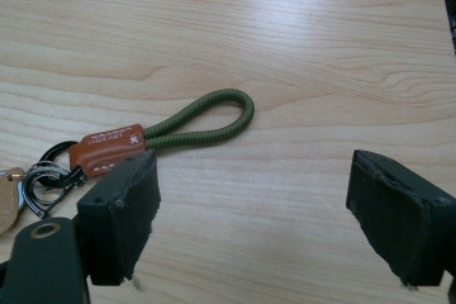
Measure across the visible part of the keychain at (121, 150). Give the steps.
True size ≈ 12.9 cm
Endpoints: (23, 192), (248, 96)
Size in pixels = √((248 − 23)² + (192 − 96)²) = 245 px
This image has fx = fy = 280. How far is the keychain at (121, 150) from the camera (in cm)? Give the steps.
Depth = focal length × true size / size in pixels = 280 × 12.9 / 245 = 14.7 cm
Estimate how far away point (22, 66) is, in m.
0.17
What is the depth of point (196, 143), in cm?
15.4
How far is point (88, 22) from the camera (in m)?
0.19
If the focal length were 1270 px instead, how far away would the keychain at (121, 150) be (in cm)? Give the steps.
Depth = focal length × true size / size in pixels = 1270 × 12.9 / 245 = 66.9 cm
